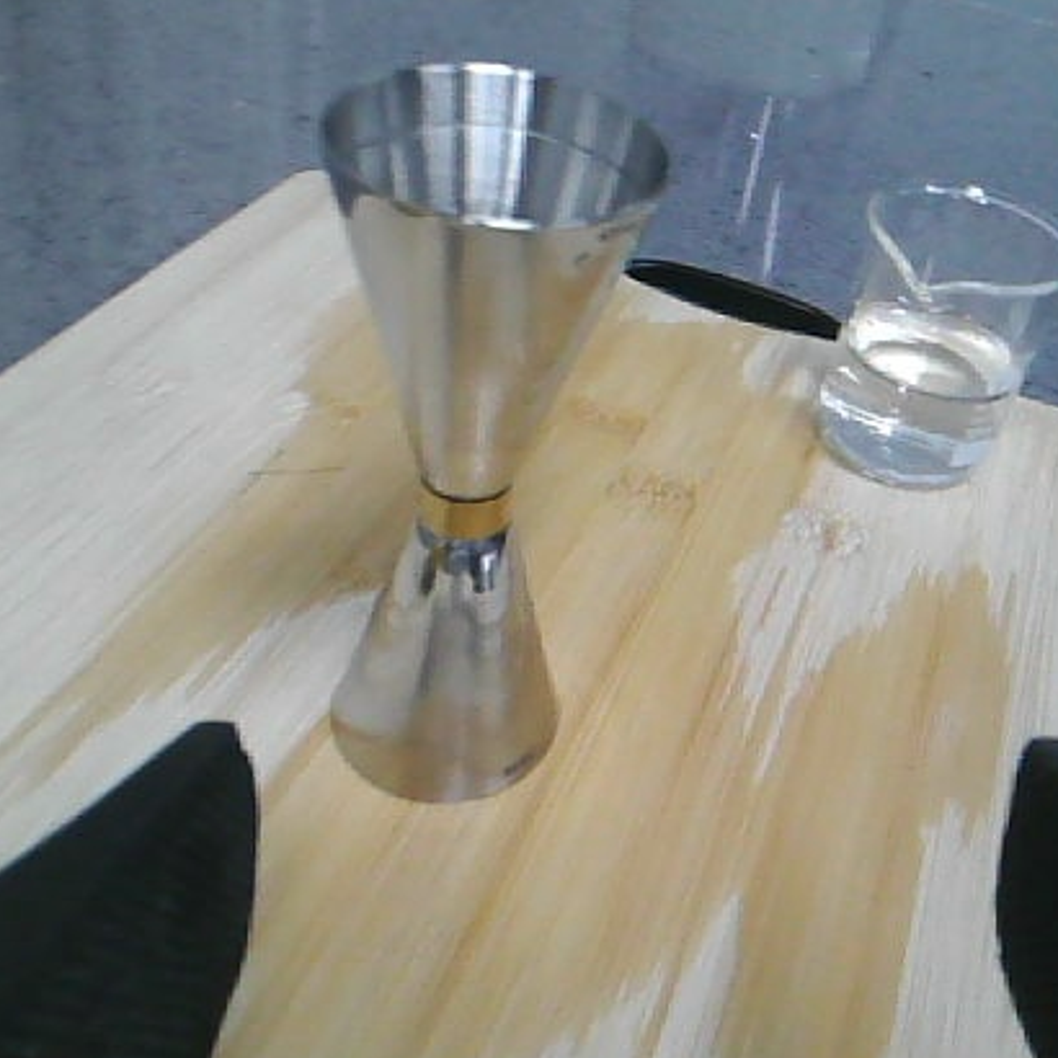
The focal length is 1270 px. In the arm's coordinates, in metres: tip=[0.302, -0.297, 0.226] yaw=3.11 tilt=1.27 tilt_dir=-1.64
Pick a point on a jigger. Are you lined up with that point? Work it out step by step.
Jigger: pixel (473, 421)
Where the gripper would land, going straight down: below the image
Gap right in the image ≈ -0.021 m
Gap up in the image ≈ 0.072 m
Image right, in the arm's axes = (cos(yaw), sin(yaw)) = (cos(3.11), sin(3.11)) = (-1.000, 0.032)
Image up, in the arm's axes = (-sin(yaw), cos(yaw)) = (-0.032, -1.000)
Move = gap right * image right + gap up * image up = -0.021 * (-1.000, 0.032) + 0.072 * (-0.032, -1.000) = (0.019, -0.073) m
Target = tip + move = (0.302, -0.297) + (0.019, -0.073) = (0.321, -0.370) m
Distance to move = sqrt(0.019^2 + (-0.073)^2) = 0.075 m
Lined up (within 0.02 m)? 0.075 >= 0.02, so no
